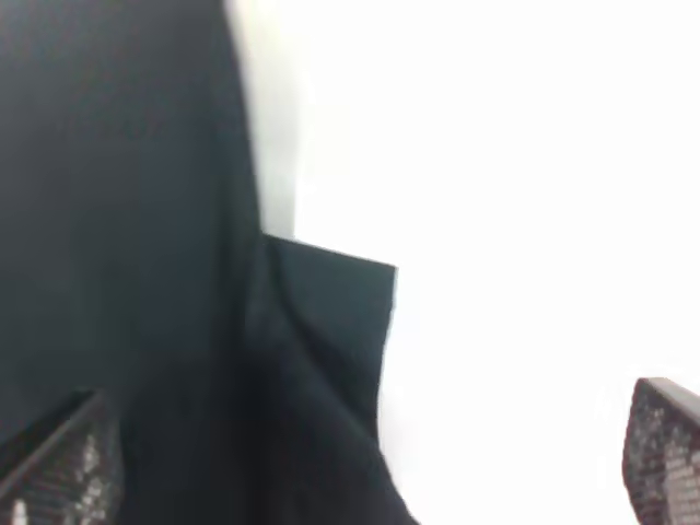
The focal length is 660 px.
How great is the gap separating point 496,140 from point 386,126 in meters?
0.034

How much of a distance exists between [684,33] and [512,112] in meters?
0.063

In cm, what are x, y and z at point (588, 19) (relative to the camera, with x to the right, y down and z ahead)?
(7.3, -7.4, 20.0)

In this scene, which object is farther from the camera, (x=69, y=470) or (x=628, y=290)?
(x=628, y=290)

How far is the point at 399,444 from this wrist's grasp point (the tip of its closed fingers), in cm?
7.9

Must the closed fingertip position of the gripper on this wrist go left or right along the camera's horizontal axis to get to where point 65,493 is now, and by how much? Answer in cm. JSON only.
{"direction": "left", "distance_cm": 4.7}

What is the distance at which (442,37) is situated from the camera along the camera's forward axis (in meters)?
0.190

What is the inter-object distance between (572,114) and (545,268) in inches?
1.87

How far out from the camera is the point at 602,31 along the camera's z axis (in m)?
0.201

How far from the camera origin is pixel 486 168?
0.646ft

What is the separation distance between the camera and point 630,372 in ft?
0.702

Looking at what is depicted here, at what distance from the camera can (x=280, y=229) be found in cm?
18.3

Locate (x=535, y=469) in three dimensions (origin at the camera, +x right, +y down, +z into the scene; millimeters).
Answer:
(59, 64, 208)

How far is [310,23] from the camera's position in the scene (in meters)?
0.180

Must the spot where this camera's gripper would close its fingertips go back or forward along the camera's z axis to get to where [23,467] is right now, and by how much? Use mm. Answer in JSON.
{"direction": "back", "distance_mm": 29}

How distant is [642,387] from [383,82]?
111 mm

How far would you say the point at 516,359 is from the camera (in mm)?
204

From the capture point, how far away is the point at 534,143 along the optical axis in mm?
200

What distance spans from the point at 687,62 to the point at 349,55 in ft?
0.357

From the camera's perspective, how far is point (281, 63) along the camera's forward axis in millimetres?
179

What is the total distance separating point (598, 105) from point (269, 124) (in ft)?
0.333

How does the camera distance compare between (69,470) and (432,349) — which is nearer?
(69,470)

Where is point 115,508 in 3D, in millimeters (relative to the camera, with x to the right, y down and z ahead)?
(-41, 43, 118)

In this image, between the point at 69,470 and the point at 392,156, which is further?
the point at 392,156

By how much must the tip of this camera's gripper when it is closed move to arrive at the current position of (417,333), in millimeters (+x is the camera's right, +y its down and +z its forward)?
(16, -11, 75)
